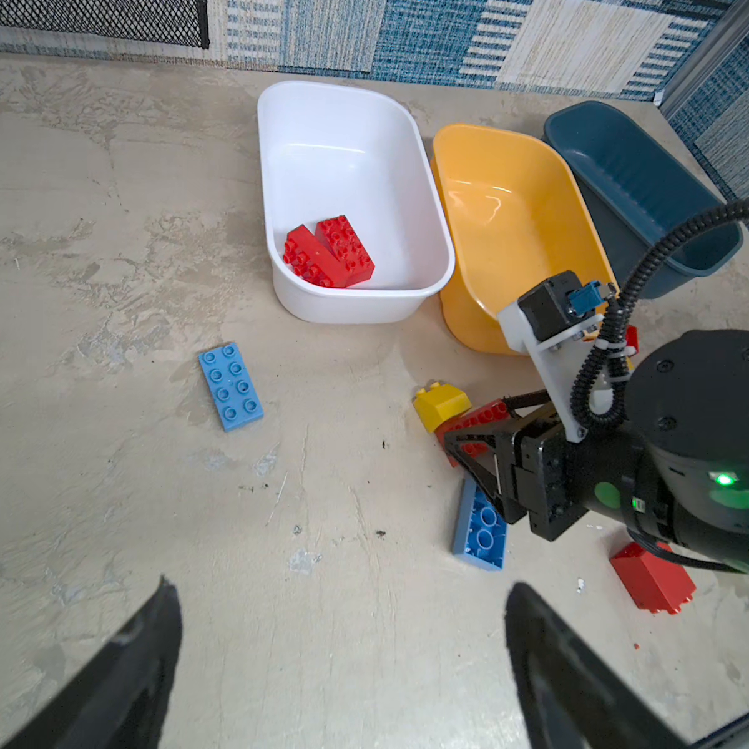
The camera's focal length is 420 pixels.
Operator: If this photo were flipped top to bottom, which half would the red block seen at (660, 586) appear in, right or left?
(a) right
(b) left
Robot: a
Operator: Which way, right or left, should the robot turn its wrist to bring the red block seen at (660, 586) to the middle of the picture?
(a) left
(b) right
Robot: b
Operator: Which way must the camera pan, left or right, for the blue brick seen at (239, 407) to leave the frame without ever passing the middle?
(a) left
(b) right
Robot: b
